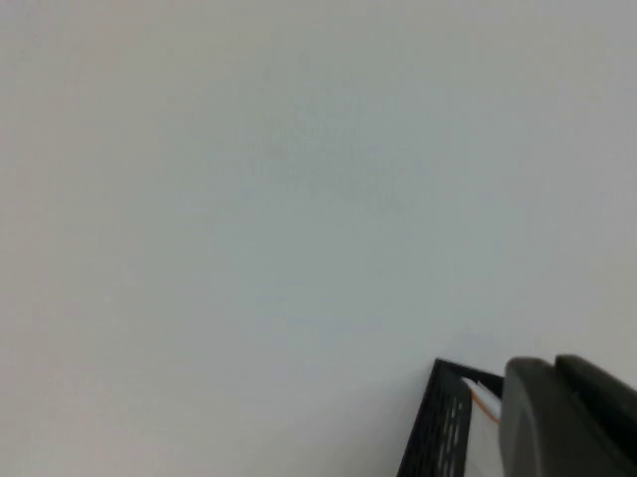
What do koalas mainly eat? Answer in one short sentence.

Koalas mainly eat eucalyptus leaves.

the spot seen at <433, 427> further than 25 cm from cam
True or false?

true

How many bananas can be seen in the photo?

There are no bananas in the photo.

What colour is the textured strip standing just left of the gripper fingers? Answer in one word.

Black

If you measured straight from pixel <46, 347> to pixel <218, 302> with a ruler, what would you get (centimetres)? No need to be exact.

16 cm

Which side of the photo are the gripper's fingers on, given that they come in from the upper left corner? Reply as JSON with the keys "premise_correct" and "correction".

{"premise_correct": false, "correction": "The gripper's fingers are at the lower right, not the upper left."}

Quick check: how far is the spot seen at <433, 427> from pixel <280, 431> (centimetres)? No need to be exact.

16 cm

